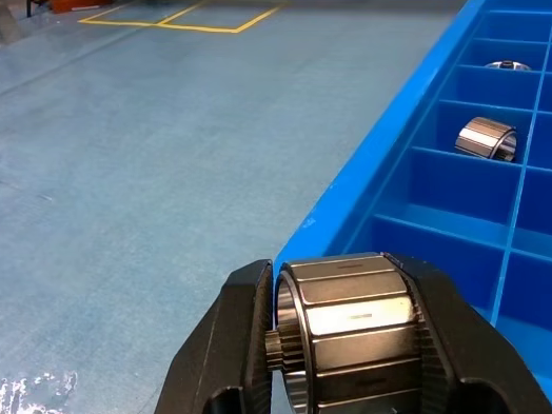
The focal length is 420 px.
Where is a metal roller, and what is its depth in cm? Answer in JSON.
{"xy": [485, 138], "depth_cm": 20.6}
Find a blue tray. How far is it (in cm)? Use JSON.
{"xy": [534, 235], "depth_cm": 19.0}
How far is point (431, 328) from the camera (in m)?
0.067
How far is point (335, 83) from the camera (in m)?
0.374
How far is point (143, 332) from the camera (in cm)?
18.5
